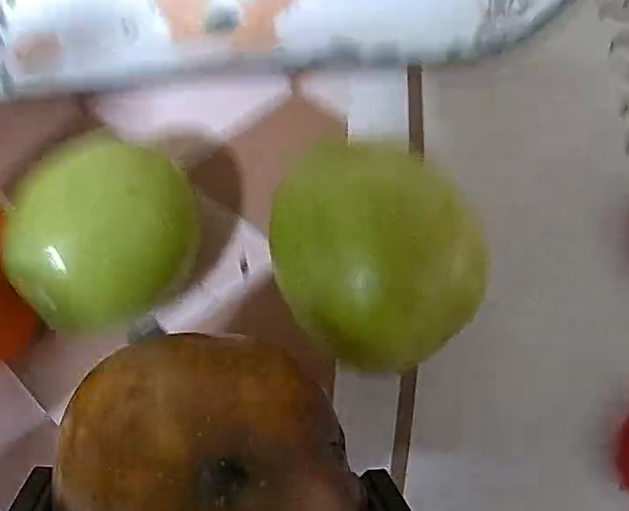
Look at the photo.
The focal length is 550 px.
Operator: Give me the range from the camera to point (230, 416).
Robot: 8.7 centimetres
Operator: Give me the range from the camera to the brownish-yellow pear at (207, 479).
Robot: 7.9 centimetres
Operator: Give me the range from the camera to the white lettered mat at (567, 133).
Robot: 16.6 centimetres
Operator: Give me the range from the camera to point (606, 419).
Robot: 14.8 centimetres
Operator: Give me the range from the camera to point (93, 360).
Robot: 17.7 centimetres
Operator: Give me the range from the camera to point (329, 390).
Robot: 16.3 centimetres
